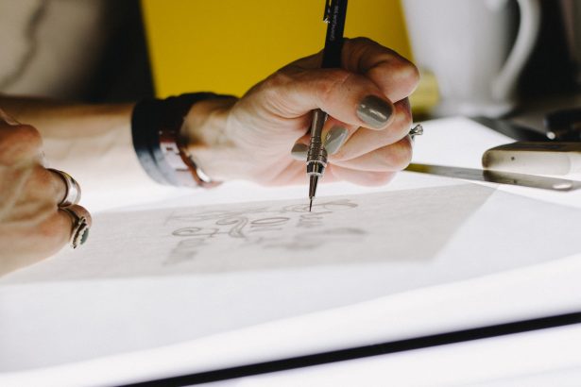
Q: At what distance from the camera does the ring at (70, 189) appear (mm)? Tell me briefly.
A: 335mm.
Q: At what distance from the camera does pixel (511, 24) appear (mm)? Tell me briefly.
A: 445mm.
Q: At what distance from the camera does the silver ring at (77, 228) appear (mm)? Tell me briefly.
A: 318mm.
